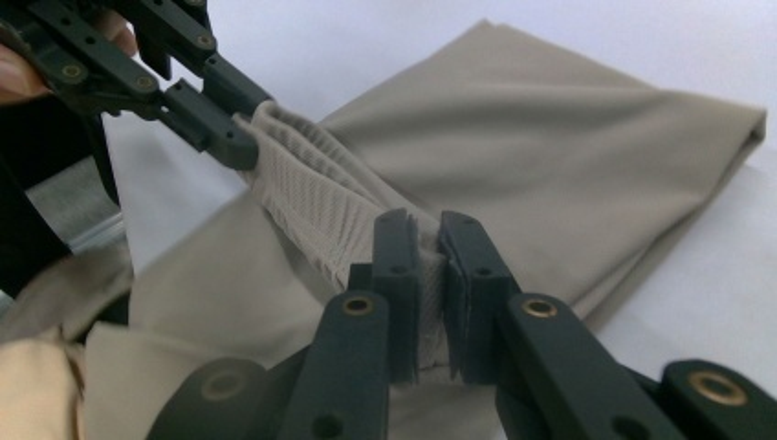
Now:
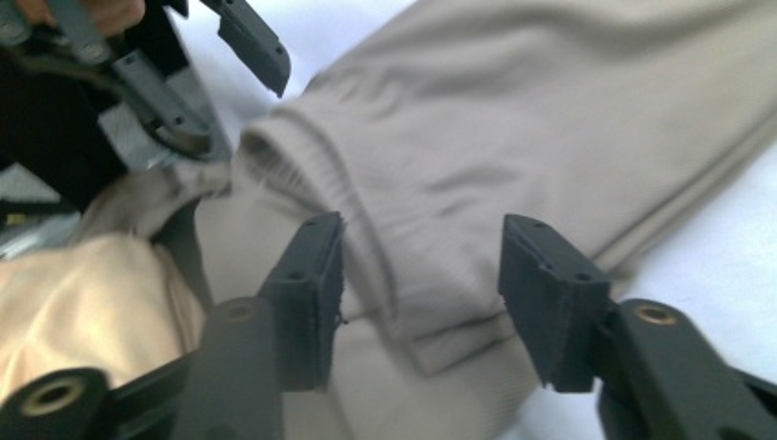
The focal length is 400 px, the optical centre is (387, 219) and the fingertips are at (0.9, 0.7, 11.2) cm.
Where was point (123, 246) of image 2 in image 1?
[36, 355]
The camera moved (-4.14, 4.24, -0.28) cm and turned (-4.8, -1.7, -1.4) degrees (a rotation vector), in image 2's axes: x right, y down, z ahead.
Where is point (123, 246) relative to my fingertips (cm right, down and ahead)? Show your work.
In image 1: (36, 355)
Lens distortion: small
Corrected for the turn = (36, 355) rotated by (4.8, 1.7, 1.4) degrees = (62, 308)
Disparity in y = 308 - 246 = 62 px
Pixels from centre = 308 - 219 = 89 px
Depth = (focal length * move down - pixels from centre * move ahead) / disparity = (400 * 4.24 - 89 * (-0.28)) / 62 = (1696 - (-24.92)) / 62 = 1720.92 / 62 = 27.8 cm
Right of the camera ≈ -18.6 cm
Down from the camera ≈ 1.9 cm
Offset = (right, down, depth) - fingertips = (-18.6, 1.9, 27.8) - (0.9, 0.7, 11.2) = (-19.5, 1.2, 16.6) cm
Between the fingers? no
